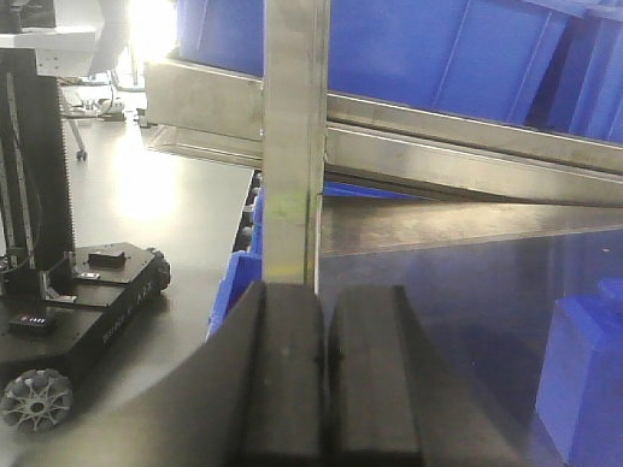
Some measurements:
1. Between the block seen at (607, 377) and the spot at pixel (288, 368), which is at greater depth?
block seen at (607, 377)
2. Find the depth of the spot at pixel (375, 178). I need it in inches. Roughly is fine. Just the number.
25
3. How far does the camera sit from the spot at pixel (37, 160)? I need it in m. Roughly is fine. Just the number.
1.39
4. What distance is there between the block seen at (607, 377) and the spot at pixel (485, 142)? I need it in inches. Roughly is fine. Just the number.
17
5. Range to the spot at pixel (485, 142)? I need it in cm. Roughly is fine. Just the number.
66
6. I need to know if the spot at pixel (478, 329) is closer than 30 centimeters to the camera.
Nope.
